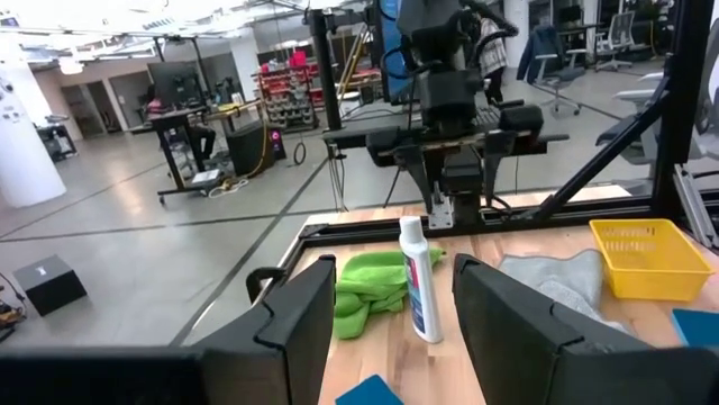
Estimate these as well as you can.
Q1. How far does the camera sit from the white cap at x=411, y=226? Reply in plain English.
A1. The white cap at x=411, y=226 sits about 45.7 cm away.

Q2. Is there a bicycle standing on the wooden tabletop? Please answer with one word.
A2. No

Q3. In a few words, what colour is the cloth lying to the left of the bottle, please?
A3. Bright green

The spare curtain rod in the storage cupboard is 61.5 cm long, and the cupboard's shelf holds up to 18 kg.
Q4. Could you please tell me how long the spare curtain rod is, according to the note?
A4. The spare curtain rod is 61.5 cm long.

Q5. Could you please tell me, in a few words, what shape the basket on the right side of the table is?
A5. Roughly rectangular

